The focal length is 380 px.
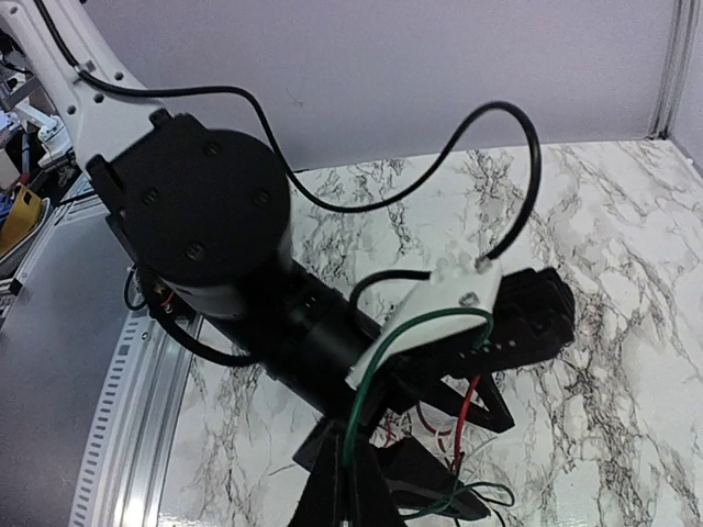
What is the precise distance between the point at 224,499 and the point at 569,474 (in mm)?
289

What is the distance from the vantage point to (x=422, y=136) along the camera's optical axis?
1.861 feet

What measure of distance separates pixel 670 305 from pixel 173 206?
43.3 centimetres

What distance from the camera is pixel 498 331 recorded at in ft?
0.394

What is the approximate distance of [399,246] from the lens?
421 mm

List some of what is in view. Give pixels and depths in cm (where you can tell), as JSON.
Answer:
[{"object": "white bracket", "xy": [432, 296], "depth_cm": 13.8}, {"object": "thick black arm cable", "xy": [436, 166]}]

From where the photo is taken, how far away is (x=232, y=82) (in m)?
0.511

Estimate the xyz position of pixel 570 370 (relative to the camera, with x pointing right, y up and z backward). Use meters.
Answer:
(0.201, -0.096, -0.283)

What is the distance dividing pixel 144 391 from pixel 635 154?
0.729 metres

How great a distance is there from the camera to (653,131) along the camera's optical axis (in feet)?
1.609

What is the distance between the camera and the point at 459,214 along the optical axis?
0.432m

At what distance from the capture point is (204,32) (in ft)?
1.463

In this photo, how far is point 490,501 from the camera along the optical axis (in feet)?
0.770

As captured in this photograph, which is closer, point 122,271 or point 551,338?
point 551,338

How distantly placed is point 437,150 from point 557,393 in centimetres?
42.4

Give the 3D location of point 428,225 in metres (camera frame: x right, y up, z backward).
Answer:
(0.101, 0.041, -0.433)

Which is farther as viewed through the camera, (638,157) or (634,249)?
(638,157)

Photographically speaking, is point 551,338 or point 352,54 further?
point 352,54
